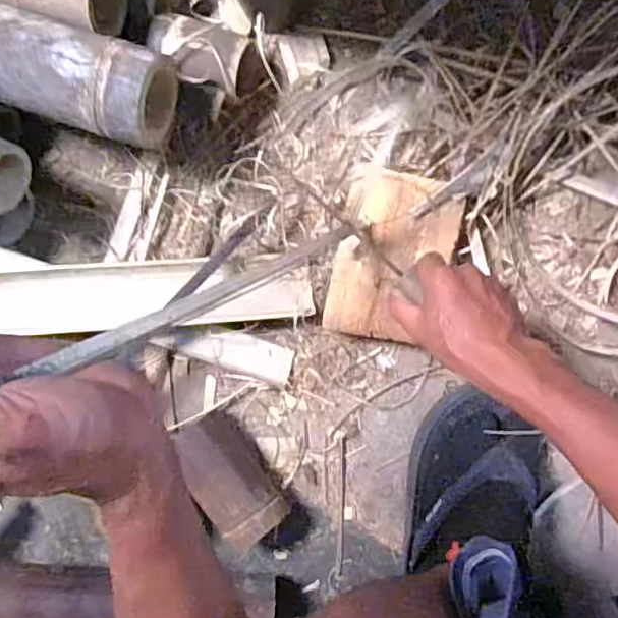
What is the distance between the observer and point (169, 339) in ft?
2.09

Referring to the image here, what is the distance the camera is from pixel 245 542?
616 mm

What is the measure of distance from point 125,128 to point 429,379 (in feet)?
1.24

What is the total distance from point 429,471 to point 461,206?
0.27 meters

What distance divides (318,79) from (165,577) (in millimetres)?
516

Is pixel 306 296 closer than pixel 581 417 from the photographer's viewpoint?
No

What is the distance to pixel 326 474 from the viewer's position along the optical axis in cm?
65.9

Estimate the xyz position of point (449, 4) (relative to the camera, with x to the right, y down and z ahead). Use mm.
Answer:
(132, -284, 594)

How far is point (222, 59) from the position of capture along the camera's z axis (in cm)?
59.7

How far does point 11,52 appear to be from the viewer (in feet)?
1.79

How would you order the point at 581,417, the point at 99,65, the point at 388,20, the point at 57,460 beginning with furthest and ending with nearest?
the point at 388,20, the point at 99,65, the point at 581,417, the point at 57,460

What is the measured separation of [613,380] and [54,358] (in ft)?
1.77

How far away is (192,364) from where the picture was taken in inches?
26.86

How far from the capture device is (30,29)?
0.54m

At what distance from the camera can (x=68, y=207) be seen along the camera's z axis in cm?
68.5

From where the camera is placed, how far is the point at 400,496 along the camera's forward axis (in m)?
0.65

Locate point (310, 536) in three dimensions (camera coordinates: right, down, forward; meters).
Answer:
(0.001, 0.249, 0.660)

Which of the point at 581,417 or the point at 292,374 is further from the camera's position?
the point at 292,374

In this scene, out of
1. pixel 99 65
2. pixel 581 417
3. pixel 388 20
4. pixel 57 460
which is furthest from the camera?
pixel 388 20

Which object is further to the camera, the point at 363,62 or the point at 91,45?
the point at 363,62

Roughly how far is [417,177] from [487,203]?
7.5 cm

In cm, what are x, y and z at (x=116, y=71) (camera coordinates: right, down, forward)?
(-16.3, -20.0, 53.5)

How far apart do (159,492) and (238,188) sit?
0.41 m
